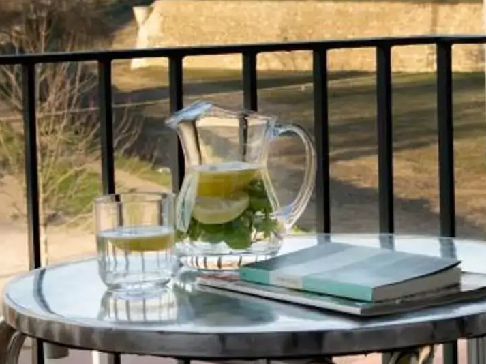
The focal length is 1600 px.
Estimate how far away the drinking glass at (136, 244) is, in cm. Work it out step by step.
Edges: (137, 190), (136, 299)
Physical size ≈ 11.6 cm
Apparent size = sqrt((137 - 136)^2 + (299 - 190)^2) = 109 px
Depth = focal length * physical size / apparent size = 1600 * 11.6 / 109 = 170.3 cm
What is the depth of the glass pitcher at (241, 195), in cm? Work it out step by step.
Edges: (207, 102), (207, 270)
Physical size ≈ 18.9 cm
Apparent size = 270 - 102 = 168 px
Depth = focal length * physical size / apparent size = 1600 * 18.9 / 168 = 180.0 cm
